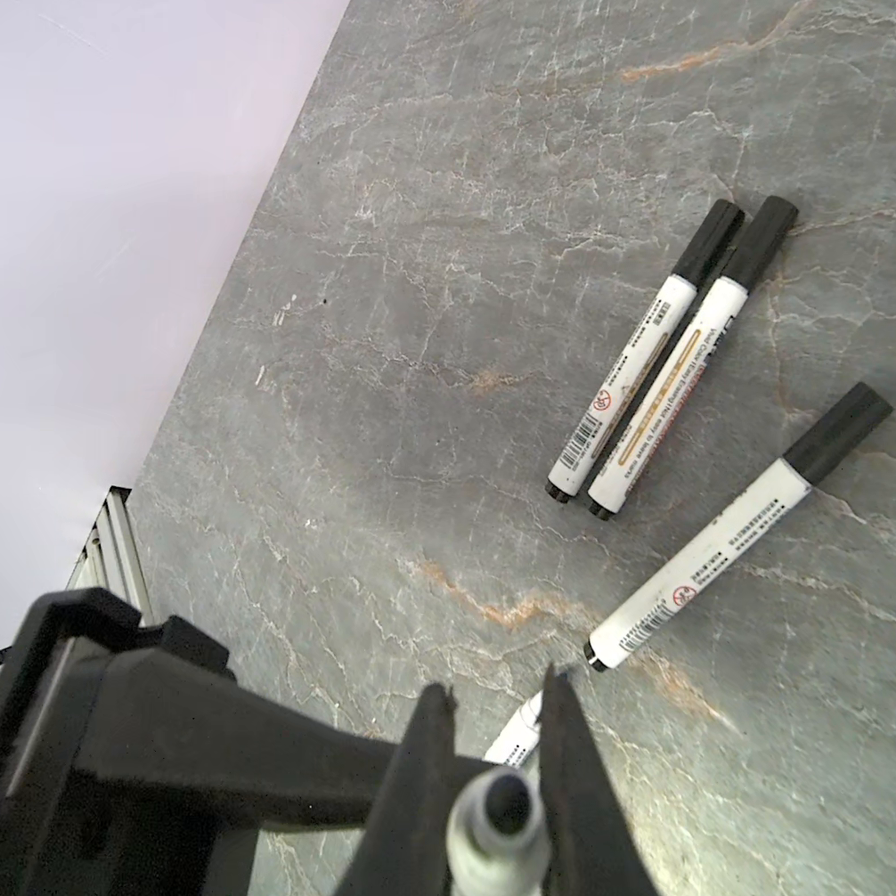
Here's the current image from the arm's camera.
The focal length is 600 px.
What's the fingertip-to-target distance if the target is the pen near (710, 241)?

20.3 centimeters

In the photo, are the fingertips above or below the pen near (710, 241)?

below

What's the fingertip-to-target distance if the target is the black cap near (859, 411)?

15.9 centimeters

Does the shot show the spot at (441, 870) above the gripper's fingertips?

no

